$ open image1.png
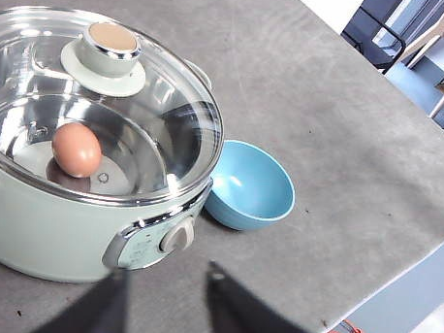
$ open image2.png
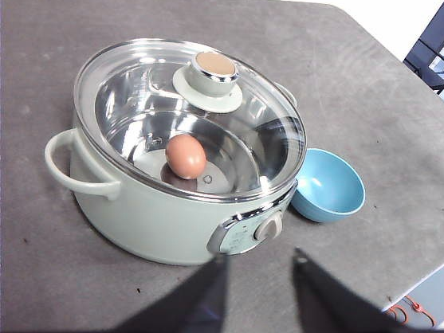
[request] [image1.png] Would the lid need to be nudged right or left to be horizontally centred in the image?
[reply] right
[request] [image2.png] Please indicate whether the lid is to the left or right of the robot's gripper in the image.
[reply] left
